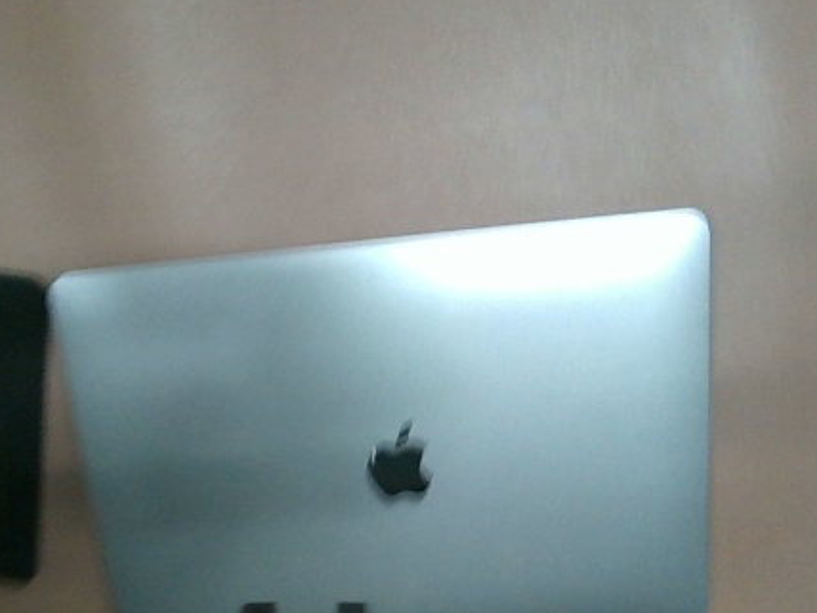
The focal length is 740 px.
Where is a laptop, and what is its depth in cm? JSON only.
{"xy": [443, 430], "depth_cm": 35.5}
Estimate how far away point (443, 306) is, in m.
0.34
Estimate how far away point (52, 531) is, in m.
0.38
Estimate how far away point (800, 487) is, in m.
0.37
